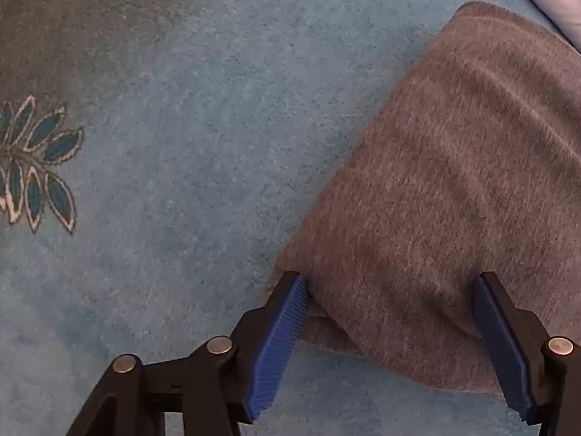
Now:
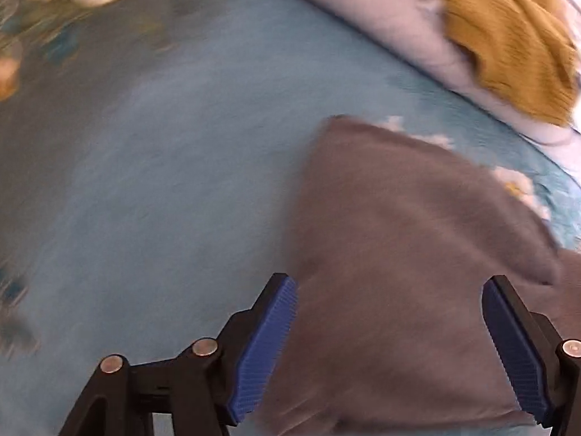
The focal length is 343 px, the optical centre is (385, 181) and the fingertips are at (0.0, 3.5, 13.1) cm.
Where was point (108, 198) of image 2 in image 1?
[219, 56]
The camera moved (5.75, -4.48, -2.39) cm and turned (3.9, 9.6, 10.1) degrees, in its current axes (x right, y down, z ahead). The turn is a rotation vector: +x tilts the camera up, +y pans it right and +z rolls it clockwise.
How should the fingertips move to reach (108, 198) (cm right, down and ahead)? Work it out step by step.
Same point in image 1: (219, 56)
Lens distortion: too large to triangulate
Depth ≈ 15.8 cm
Right of the camera ≈ -16.8 cm
Down from the camera ≈ 1.0 cm
Offset = (right, down, depth) - fingertips = (-16.8, 1.0, 15.8) - (0.0, 3.5, 13.1) = (-16.8, -2.5, 2.7) cm
If I closed now, would that point be between the fingertips? no
